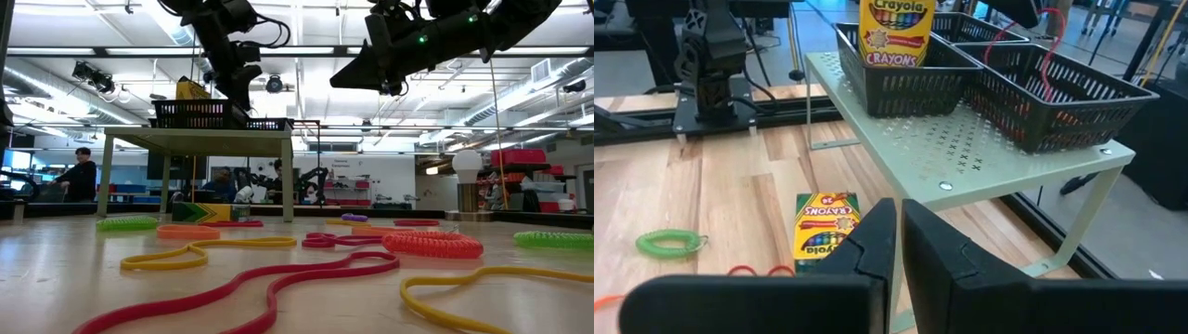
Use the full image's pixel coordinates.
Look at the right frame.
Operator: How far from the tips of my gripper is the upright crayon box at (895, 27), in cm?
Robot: About 26.8 cm.
